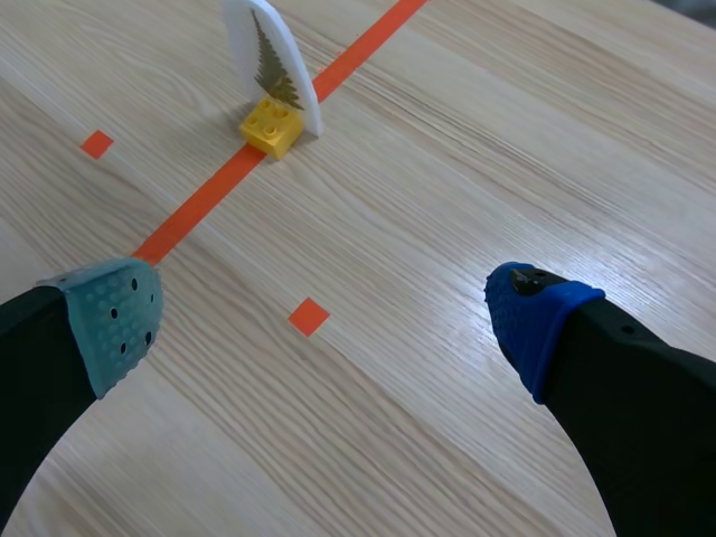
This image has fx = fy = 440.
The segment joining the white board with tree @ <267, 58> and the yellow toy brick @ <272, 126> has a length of five centimetres.
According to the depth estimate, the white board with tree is twenty-seven centimetres from the camera.
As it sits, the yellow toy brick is two centimetres tall.
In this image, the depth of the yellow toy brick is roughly thirty-one centimetres.
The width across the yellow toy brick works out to four centimetres.
